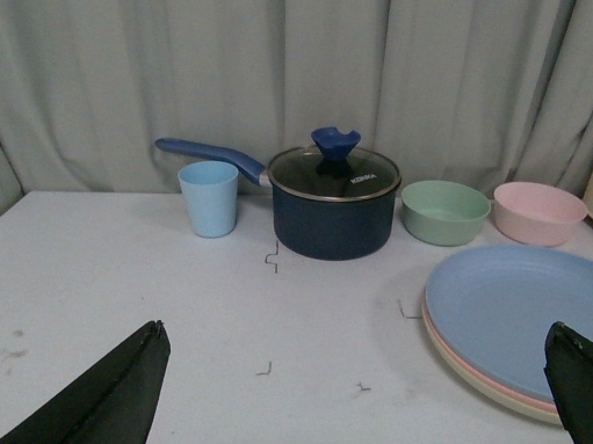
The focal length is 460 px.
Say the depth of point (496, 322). About 18.3 in from the camera.
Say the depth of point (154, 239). About 24.1 in from the camera.
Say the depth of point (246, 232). About 24.7 in from the camera.
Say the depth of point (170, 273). About 21.7 in from the camera.
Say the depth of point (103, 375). About 3.1 in from the camera.
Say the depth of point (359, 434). About 14.4 in from the camera.
